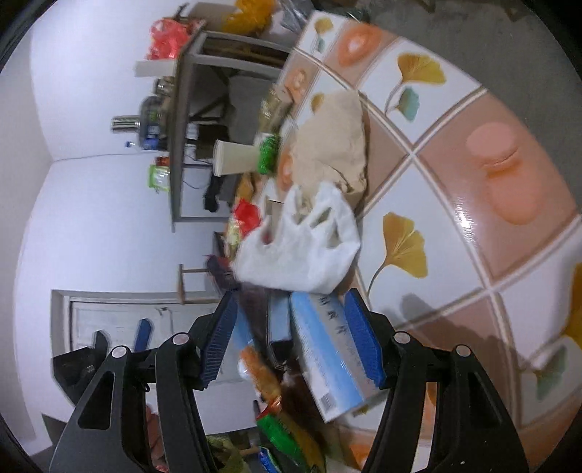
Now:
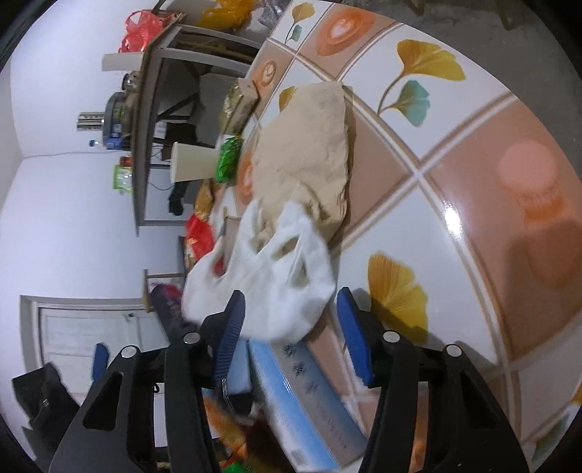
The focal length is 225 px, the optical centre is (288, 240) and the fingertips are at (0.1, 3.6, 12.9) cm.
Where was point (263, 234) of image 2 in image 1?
[303, 211]
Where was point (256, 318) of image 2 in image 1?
[299, 274]
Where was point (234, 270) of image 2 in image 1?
[281, 237]
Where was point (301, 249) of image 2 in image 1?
[333, 216]
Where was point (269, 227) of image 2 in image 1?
[308, 204]
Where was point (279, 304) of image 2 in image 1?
[317, 261]
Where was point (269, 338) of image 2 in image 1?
[309, 289]
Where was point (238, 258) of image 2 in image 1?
[284, 229]
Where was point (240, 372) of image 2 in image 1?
[281, 323]
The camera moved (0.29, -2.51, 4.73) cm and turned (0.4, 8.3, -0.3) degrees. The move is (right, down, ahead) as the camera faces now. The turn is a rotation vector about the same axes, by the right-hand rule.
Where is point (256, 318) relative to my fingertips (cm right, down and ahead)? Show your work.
Same point in image 1: (299, 274)
Lens distortion: too large to triangulate
Depth by eye ≈ 16.0 cm
Right of the camera ≈ -2.4 cm
Down from the camera ≈ 5.8 cm
Offset = (right, down, depth) - fingertips = (-2.4, 5.8, 16.0) - (0.1, 3.6, 12.9) = (-2.5, 2.2, 3.1) cm
If I closed now, would that point be between the fingertips? no
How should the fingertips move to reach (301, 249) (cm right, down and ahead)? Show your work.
Same point in image 1: (333, 216)
Lens distortion: small
Corrected for the turn = (333, 216) rotated by (-0.4, -8.3, 0.3) degrees = (300, 218)
Shift in y = 218 - 249 = -31 px
Pixels from centre = 218 - 240 = -22 px
Depth = (focal length × move down - pixels from centre × move ahead) / shift = (225 × (-2.51) - (-22) × 4.73) / (-31) = (-564.75 - (-104.06)) / (-31) = -460.69 / (-31) = 14.9 cm
Right of the camera = (x - centre x) × depth / focal length = (301 - 288) × 14.9 / 225 = 0.9 cm
Down from the camera = (y - centre y) × depth / focal length = (249 - 240) × 14.9 / 225 = 0.6 cm
Offset = (right, down, depth) - fingertips = (0.9, 0.6, 14.9) - (0.1, 3.6, 12.9) = (0.8, -3.0, 2.0) cm
If I closed now, would that point be between the fingertips? no
